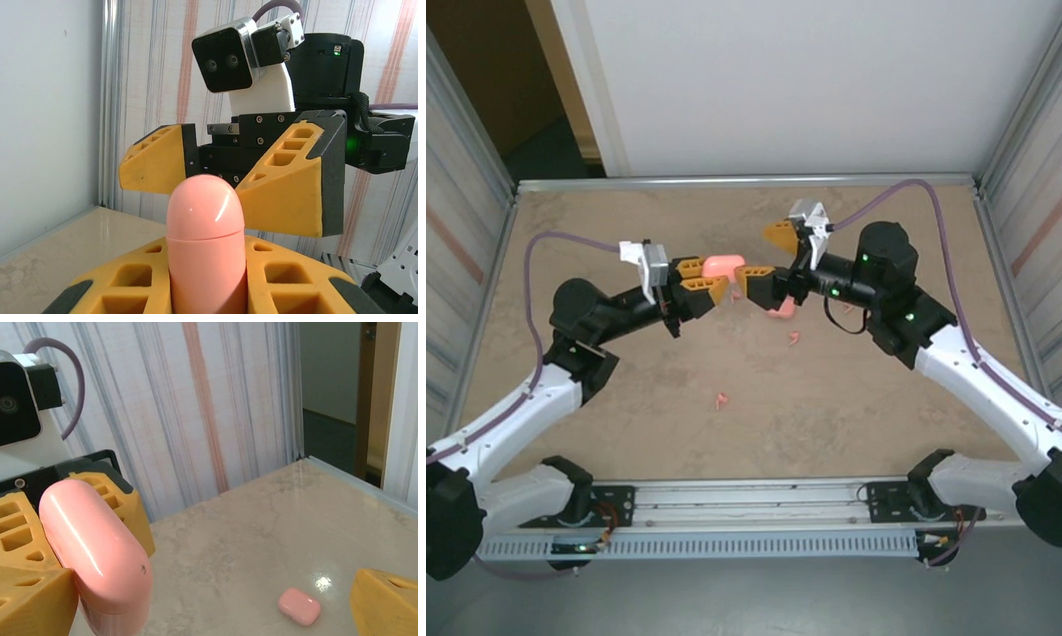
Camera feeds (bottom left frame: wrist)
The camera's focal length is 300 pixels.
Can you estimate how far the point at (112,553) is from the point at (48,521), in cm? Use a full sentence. The point at (48,521) and the point at (112,553) sit about 3.5 centimetres from each other.
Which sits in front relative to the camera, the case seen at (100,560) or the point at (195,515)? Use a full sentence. Of the point at (195,515) and the case seen at (100,560), the one nearer the lens is the case seen at (100,560).
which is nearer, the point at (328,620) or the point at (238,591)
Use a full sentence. Weighing the point at (328,620) against the point at (238,591) for camera distance, the nearer is the point at (328,620).
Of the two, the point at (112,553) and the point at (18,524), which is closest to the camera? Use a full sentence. Between the point at (112,553) and the point at (18,524), the one that comes first in depth is the point at (112,553).
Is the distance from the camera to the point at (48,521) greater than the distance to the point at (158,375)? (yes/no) No.
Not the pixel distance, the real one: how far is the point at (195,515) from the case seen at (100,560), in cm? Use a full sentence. distance from the point at (195,515) to the case seen at (100,560) is roughly 64.6 centimetres
